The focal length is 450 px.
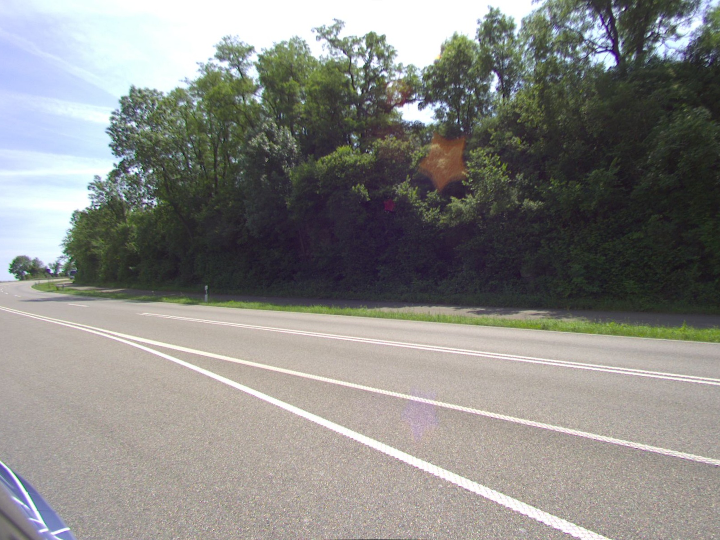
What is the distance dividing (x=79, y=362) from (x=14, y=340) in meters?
4.95

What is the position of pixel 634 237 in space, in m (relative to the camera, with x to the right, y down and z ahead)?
(10.80, -1.25, 17.21)

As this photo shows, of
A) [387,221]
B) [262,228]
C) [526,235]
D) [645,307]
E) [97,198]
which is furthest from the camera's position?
[97,198]

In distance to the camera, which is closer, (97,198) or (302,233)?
(302,233)

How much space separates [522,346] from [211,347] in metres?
6.47

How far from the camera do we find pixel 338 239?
3293 centimetres

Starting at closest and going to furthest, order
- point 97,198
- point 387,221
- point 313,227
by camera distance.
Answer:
point 387,221 < point 313,227 < point 97,198

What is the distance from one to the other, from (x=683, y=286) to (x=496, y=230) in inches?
311

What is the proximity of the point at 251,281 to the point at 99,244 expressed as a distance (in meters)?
53.5

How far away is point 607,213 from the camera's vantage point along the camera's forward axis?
62.9 ft

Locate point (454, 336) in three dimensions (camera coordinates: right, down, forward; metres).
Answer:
(2.21, 1.52, 10.41)

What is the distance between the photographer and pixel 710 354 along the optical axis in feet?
24.1

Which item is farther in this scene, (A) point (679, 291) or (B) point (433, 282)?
(B) point (433, 282)

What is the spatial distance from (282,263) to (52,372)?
26.8m

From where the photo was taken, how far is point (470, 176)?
21239mm

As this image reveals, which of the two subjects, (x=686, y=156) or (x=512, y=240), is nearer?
(x=686, y=156)

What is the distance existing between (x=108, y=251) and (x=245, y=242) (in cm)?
4377

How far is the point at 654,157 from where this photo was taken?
53.2ft

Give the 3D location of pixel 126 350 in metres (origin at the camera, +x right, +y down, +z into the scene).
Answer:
(-4.76, 1.59, 9.41)

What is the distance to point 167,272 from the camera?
49160 mm

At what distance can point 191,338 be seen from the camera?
442 inches

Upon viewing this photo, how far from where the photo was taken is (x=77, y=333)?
41.9 ft

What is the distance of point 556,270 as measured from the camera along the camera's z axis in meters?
19.5
